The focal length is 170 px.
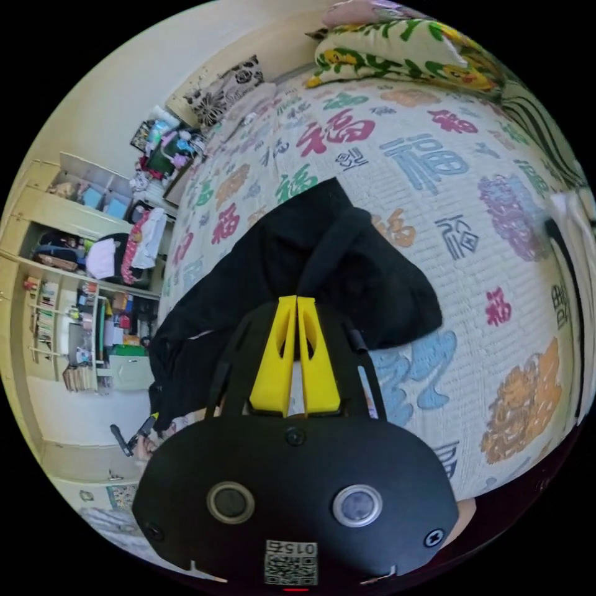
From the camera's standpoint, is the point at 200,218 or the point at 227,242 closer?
the point at 227,242

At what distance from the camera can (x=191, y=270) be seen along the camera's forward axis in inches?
20.07

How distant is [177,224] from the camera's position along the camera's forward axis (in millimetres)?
745

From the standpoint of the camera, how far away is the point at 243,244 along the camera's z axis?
0.33 meters

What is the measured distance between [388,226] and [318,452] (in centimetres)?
26.8

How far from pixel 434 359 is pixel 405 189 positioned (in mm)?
252

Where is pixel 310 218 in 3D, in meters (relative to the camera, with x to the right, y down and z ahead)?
(0.017, -0.140, 0.271)

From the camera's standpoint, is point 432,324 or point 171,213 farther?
point 171,213

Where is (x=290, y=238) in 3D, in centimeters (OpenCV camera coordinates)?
(-1.5, -10.3, 27.1)

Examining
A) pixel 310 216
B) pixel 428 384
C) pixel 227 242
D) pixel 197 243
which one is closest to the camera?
pixel 428 384

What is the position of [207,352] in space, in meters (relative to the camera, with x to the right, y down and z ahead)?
(-0.215, 0.117, 0.362)

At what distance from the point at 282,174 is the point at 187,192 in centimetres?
85.3

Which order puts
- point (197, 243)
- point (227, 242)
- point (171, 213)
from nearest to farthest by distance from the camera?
point (227, 242) → point (197, 243) → point (171, 213)

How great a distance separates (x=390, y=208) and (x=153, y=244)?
1.37 meters

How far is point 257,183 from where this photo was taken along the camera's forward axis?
1.326 ft

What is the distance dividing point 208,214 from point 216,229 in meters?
0.13

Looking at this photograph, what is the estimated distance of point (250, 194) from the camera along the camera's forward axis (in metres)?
0.41

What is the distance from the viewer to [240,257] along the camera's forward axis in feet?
1.08

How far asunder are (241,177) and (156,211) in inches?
43.18

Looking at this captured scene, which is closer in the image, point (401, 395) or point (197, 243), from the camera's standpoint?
point (401, 395)

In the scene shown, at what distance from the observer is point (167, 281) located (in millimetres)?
647

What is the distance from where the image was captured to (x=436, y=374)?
0.16m

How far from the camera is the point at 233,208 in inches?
17.47
